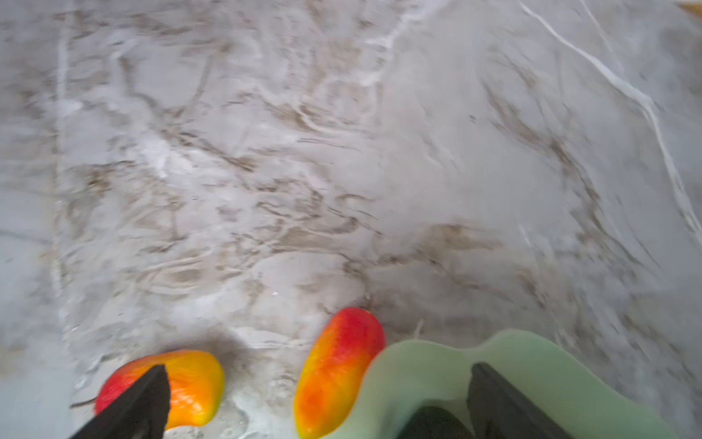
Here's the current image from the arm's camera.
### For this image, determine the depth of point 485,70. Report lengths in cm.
Depth: 29.7 cm.

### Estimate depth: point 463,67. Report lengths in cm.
Looks like 29.6 cm.

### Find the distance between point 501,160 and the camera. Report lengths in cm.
It's about 27.5 cm away.

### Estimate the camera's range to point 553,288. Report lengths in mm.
251 mm.

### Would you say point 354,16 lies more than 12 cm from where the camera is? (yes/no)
Yes

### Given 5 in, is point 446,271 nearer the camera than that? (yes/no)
No

